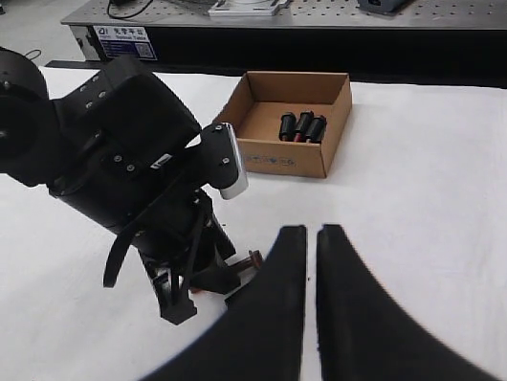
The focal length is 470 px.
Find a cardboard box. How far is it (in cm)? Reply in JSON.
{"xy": [286, 159], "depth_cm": 52.9}
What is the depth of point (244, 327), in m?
0.07
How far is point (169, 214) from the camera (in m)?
0.33
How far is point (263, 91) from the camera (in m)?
0.66
